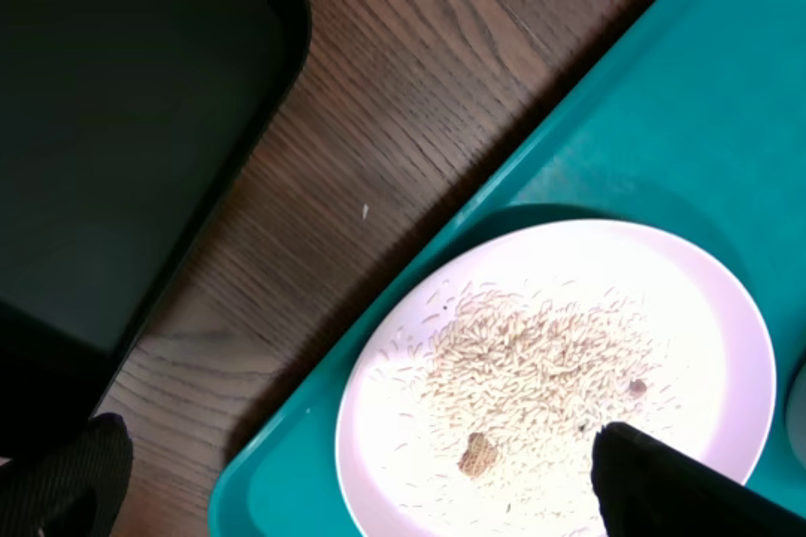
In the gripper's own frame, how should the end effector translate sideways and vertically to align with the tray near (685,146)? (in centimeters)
Move the gripper 12.7 cm right and 3.2 cm up.

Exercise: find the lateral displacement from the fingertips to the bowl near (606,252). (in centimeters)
It comes to 9.7 cm right.

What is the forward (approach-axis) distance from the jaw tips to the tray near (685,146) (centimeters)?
The tray near (685,146): 12.1 cm.

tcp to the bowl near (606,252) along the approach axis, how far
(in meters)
0.105 m.

